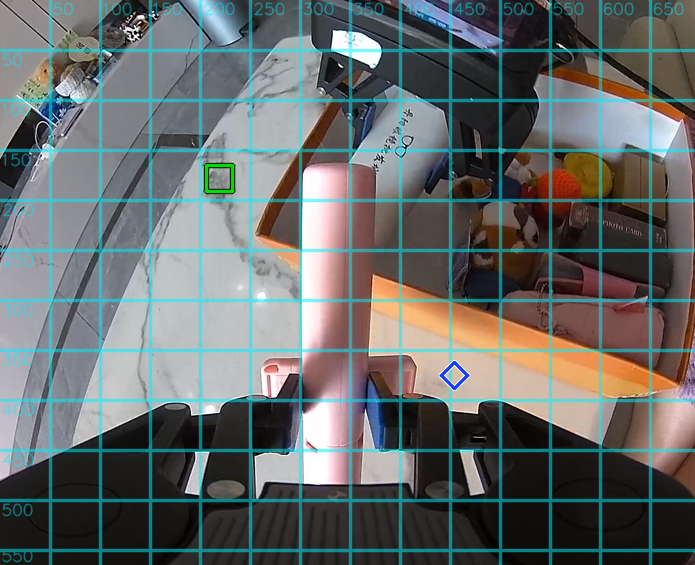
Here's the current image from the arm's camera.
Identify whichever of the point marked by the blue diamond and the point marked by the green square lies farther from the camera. The point marked by the green square.
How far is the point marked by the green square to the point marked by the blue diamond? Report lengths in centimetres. Around 35.8 cm.
